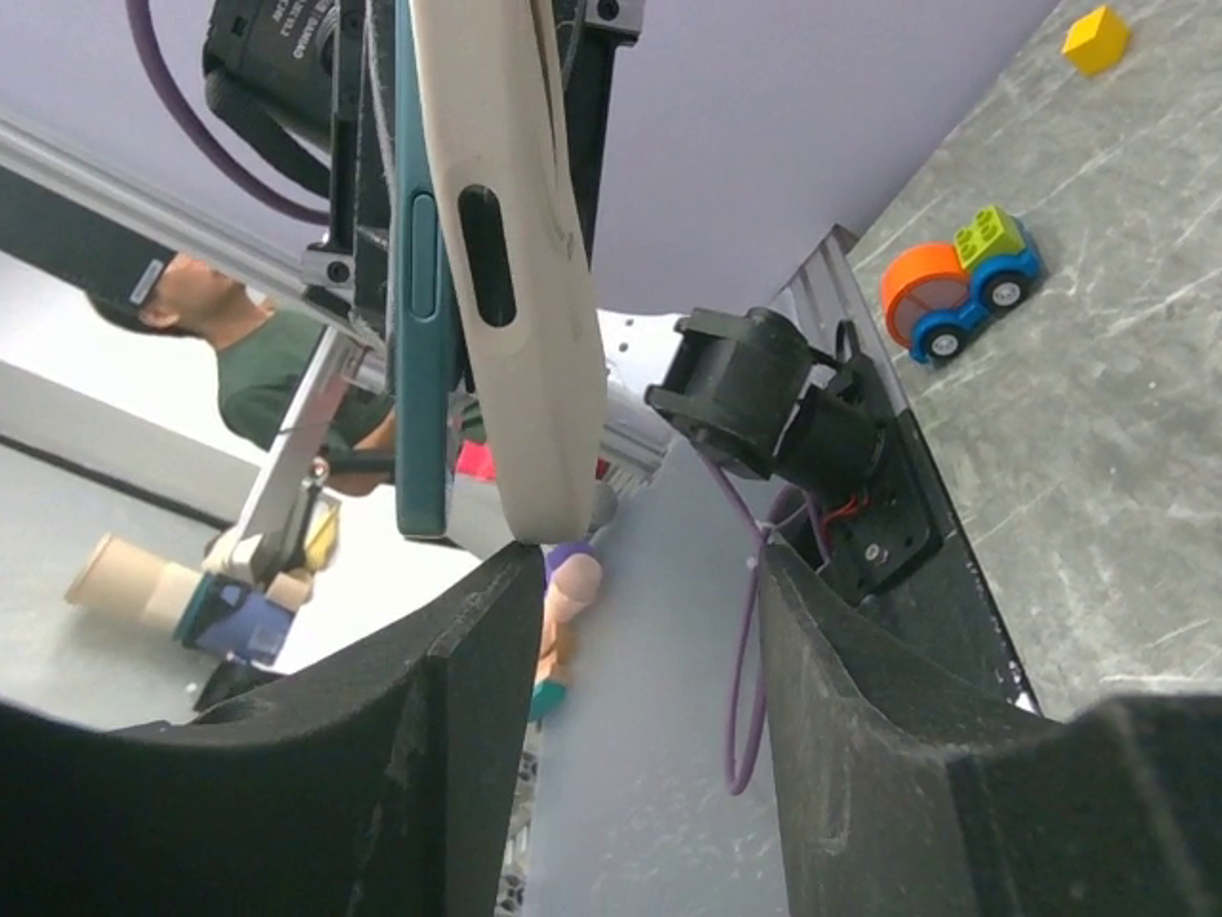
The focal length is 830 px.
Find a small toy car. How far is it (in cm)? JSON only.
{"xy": [953, 281], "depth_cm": 49.7}
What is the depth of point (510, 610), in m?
0.118
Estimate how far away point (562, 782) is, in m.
0.738
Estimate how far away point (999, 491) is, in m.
0.438
